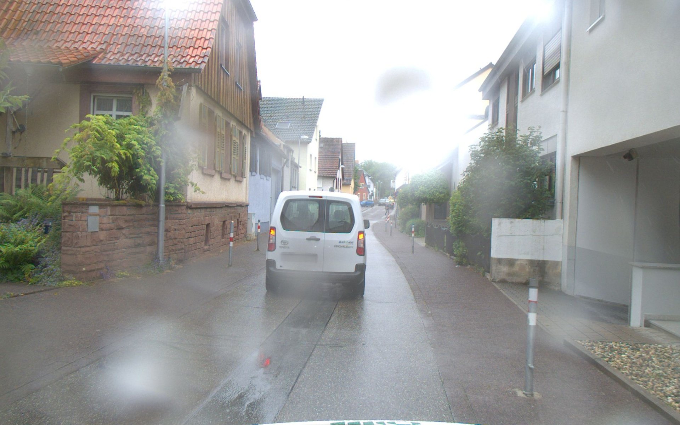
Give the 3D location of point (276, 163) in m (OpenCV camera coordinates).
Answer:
(-4.04, -2.55, 33.45)

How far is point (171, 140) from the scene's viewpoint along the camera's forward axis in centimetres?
1164

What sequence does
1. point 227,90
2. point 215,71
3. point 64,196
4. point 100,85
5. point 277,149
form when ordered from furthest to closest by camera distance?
point 277,149
point 227,90
point 215,71
point 100,85
point 64,196

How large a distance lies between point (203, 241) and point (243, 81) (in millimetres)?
6898

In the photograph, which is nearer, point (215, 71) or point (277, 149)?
point (215, 71)

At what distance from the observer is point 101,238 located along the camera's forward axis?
10022mm

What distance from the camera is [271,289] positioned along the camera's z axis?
9652mm

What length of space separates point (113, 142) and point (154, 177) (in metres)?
1.31

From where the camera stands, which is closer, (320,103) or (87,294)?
(87,294)

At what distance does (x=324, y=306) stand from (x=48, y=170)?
6442 mm

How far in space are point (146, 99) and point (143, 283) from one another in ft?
15.5

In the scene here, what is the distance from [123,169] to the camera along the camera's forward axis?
35.4ft

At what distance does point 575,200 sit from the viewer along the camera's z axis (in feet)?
39.9

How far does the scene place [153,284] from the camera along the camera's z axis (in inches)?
398

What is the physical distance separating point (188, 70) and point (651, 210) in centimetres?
1033

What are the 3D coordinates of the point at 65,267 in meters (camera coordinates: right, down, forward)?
(-4.57, 0.91, 9.34)

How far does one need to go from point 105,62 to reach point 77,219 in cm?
472

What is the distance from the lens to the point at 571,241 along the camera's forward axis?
12.2 meters

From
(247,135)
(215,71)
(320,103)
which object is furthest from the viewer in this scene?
(320,103)

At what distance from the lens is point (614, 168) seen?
39.6ft

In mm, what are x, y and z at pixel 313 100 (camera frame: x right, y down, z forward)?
(-3045, -9855, 54347)

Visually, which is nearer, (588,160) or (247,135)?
(588,160)

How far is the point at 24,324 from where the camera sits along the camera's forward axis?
678cm
